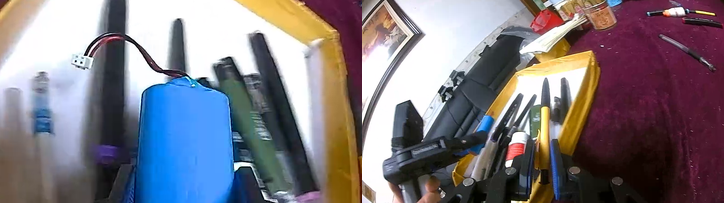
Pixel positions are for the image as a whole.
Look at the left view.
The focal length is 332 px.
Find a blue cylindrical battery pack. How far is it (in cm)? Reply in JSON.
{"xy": [185, 164], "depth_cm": 11.0}
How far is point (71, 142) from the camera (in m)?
0.163
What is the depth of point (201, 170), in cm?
11.0
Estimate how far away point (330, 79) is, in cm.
27.2
